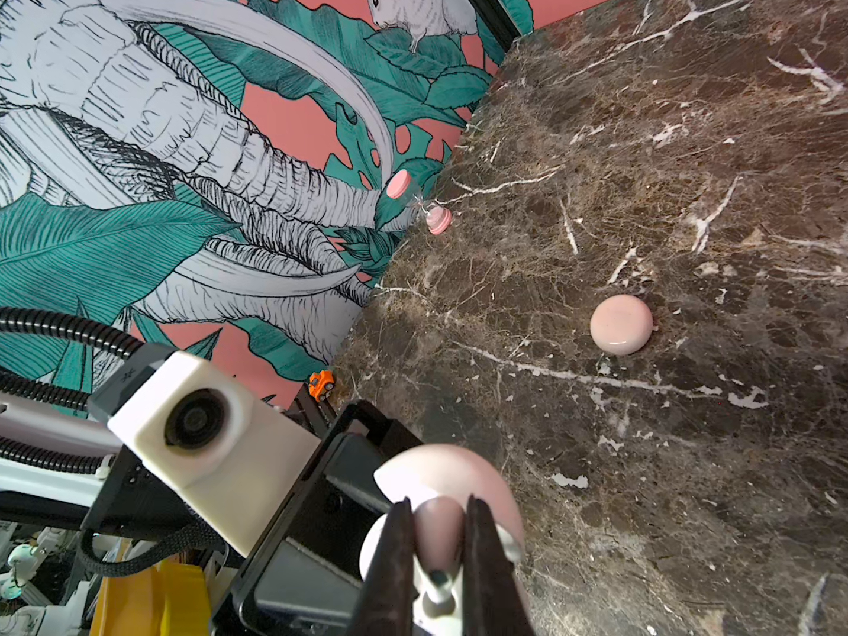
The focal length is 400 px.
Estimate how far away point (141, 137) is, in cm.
53.5
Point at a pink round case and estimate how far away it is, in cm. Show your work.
Location: (622, 324)
Opposite edges: (599, 347), (644, 302)
Apparent size = √((644 − 599)² + (347 − 302)²) = 64 px
Real size ≈ 5.0 cm
Distance from the camera = focal length × real size ÷ apparent size = 400 × 5.0 ÷ 64 = 31.2 cm
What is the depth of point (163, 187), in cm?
56.0
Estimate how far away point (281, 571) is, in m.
0.142
